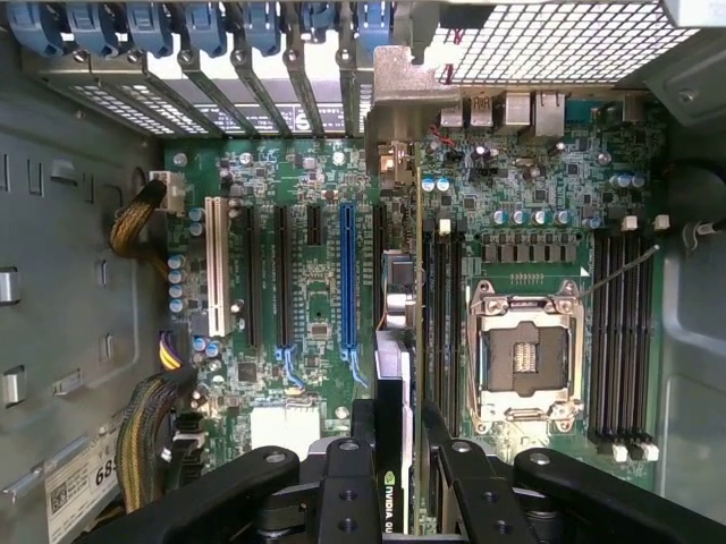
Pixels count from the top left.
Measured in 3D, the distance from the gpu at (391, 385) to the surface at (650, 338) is twenty-three centimetres.
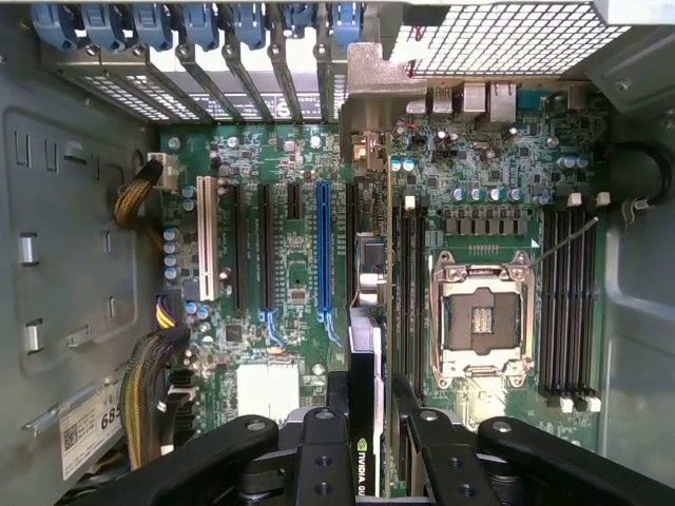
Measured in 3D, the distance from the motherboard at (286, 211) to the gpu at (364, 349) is seventeen centimetres.
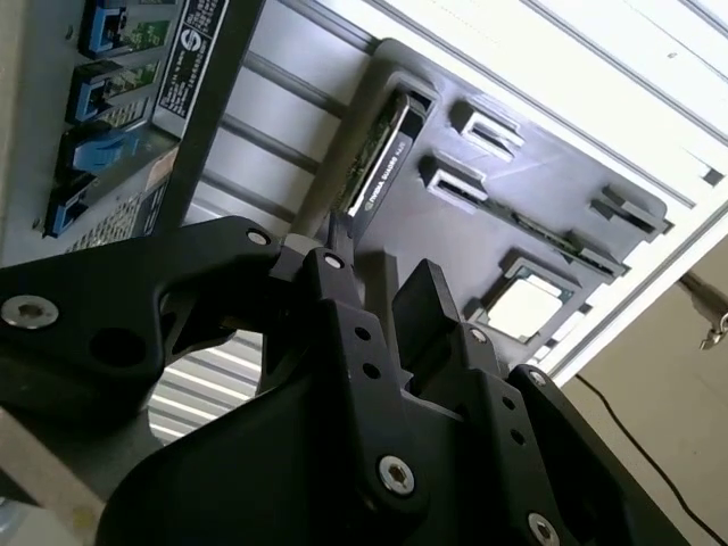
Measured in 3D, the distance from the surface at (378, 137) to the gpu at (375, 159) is one centimetre.
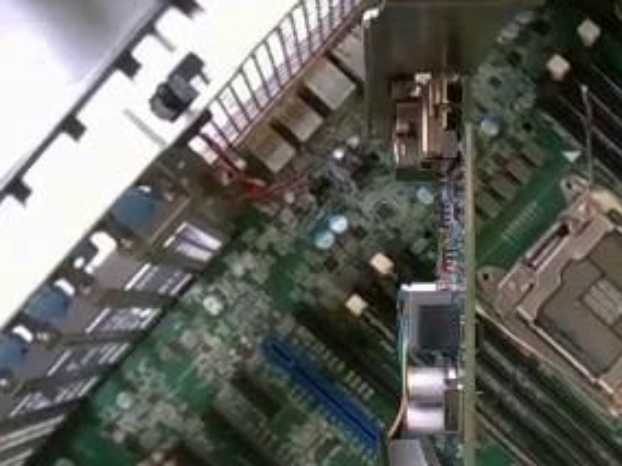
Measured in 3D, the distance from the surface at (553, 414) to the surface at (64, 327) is twenty-one centimetres.
